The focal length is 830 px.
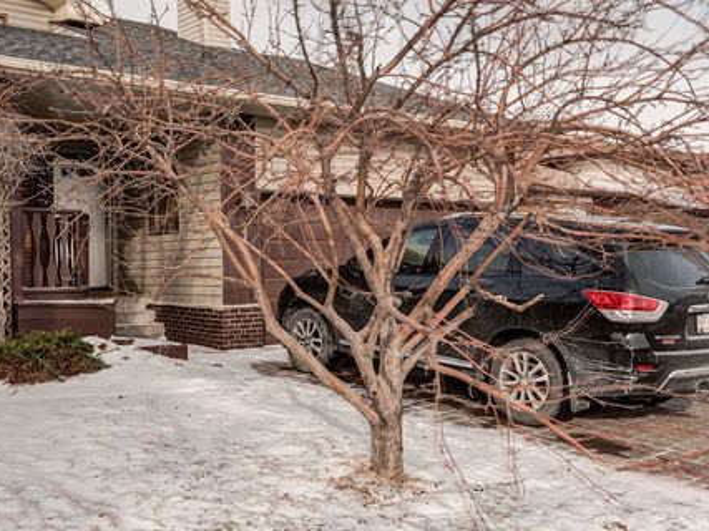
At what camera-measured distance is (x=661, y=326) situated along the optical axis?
647 centimetres

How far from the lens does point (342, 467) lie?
504cm

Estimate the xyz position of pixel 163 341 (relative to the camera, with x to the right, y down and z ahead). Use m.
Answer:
(-2.43, 0.96, 10.36)

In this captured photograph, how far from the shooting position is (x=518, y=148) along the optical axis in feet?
13.1

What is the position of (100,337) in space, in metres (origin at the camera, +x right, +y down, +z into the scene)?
(-3.00, 0.85, 9.58)

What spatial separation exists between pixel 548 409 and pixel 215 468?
9.53 feet

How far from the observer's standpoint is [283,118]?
435cm

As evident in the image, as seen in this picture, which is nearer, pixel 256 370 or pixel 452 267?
pixel 452 267

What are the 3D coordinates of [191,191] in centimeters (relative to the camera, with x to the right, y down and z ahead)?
(-96, -44, 483)

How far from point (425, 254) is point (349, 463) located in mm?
3295

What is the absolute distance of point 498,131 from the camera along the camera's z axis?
12.4 feet

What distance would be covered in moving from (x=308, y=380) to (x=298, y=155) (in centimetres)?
474

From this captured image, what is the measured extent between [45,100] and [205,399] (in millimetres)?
5441

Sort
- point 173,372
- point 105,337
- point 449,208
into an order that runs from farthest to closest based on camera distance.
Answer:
1. point 105,337
2. point 173,372
3. point 449,208

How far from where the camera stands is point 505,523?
171 inches

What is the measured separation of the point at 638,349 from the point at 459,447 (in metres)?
1.62

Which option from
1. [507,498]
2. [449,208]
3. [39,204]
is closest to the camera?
[507,498]

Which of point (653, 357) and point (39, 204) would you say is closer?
point (653, 357)

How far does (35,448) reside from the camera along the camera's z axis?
5.23 meters

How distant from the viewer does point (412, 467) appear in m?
5.22

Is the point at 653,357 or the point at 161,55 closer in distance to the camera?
the point at 161,55

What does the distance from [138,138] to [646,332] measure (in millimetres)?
4085

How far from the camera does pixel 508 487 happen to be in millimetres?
4981
